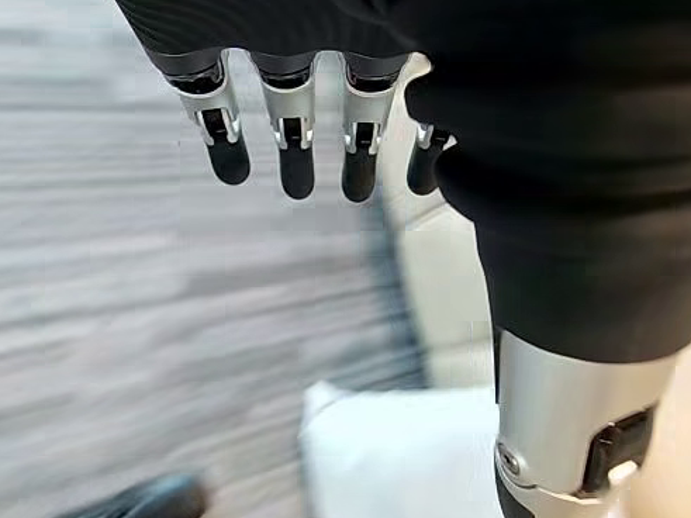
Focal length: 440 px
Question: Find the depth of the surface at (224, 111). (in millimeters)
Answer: 152 millimeters

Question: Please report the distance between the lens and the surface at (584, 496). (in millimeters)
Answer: 79 millimeters

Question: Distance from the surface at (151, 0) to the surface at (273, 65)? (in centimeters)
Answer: 4.4 centimeters

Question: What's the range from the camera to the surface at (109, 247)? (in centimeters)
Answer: 55.3 centimeters

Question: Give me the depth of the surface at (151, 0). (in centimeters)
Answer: 7.9 centimeters

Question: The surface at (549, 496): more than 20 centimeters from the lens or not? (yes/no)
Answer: no

